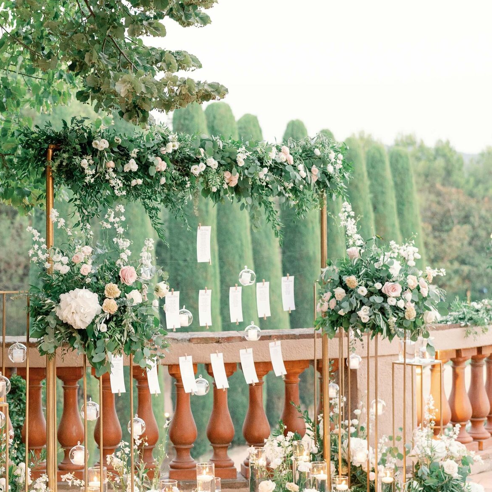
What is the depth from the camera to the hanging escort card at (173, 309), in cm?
435.2
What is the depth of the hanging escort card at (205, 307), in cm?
463.3
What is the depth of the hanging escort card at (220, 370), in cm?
504.3
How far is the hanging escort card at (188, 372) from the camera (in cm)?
491.8
